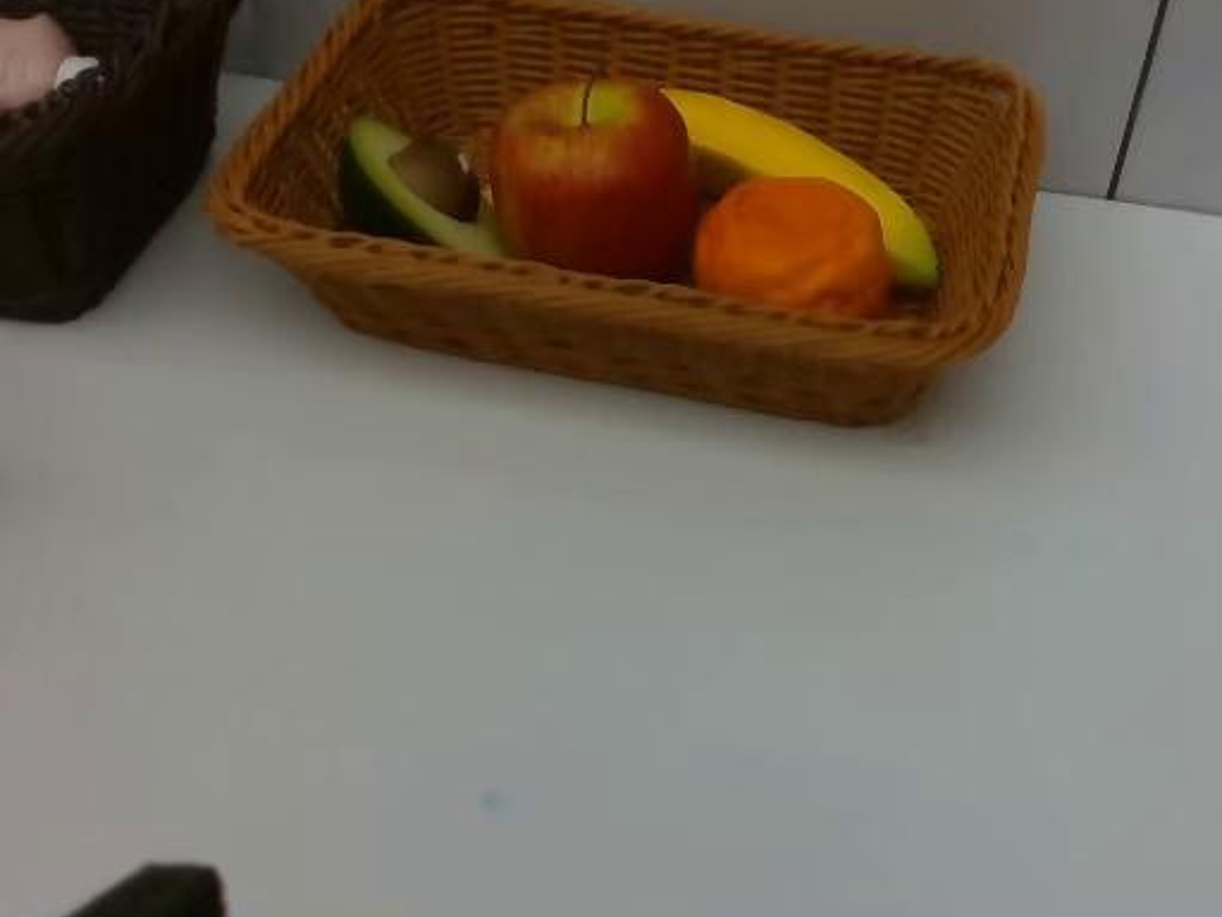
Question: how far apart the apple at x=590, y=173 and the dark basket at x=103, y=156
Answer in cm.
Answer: approximately 18.2 cm

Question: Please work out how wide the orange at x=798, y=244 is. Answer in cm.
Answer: approximately 7.0 cm

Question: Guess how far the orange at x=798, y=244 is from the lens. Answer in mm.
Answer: approximately 525 mm

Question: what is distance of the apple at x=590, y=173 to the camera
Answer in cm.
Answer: approximately 52.5 cm

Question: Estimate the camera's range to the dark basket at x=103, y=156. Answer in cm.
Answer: approximately 53.8 cm

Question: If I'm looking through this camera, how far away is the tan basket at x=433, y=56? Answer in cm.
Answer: approximately 63.1 cm

